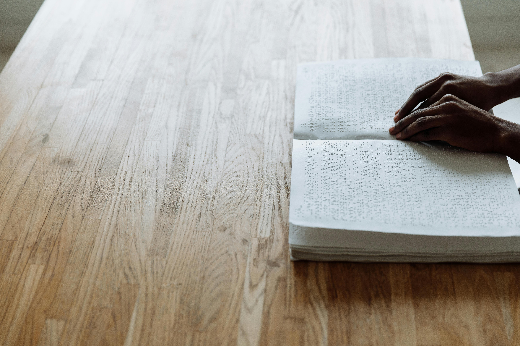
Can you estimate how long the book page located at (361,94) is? 0.285 m.
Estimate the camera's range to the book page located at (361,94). 0.866 m.
